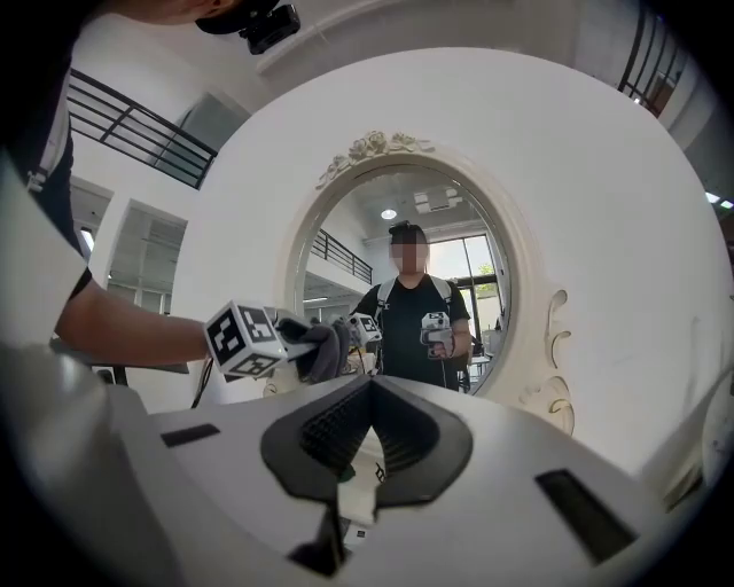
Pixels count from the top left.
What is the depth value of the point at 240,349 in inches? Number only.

6.2

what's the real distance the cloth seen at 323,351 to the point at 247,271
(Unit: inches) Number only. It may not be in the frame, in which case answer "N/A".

14.2

